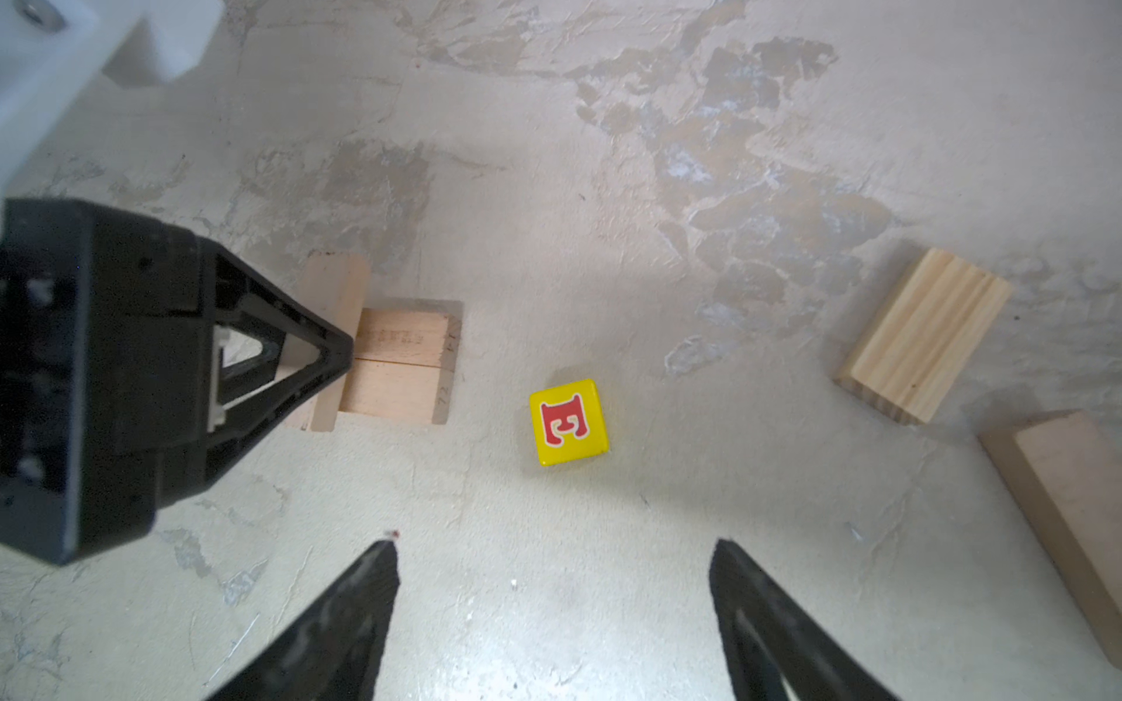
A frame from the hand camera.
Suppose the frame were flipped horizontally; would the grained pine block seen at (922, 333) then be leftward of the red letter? yes
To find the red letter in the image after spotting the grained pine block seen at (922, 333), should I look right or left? left
